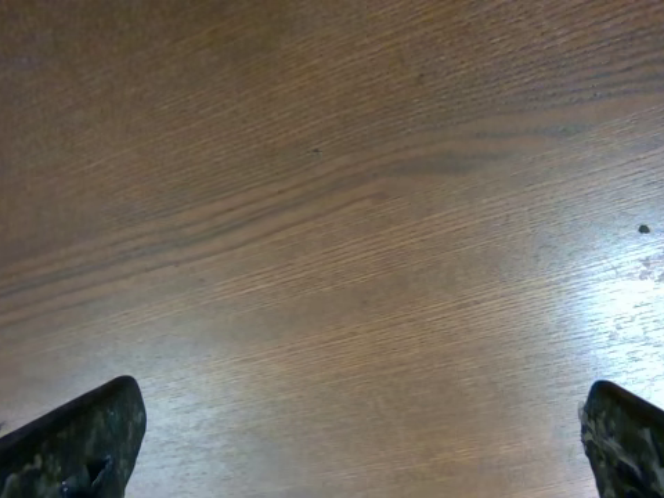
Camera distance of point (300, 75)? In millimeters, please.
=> 215 mm.
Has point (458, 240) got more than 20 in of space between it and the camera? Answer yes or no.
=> No.
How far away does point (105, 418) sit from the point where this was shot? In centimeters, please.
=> 8 cm.
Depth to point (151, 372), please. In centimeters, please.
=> 30 cm.
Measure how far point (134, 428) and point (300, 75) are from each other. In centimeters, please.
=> 17 cm.
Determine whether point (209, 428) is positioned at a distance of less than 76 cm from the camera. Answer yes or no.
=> Yes.
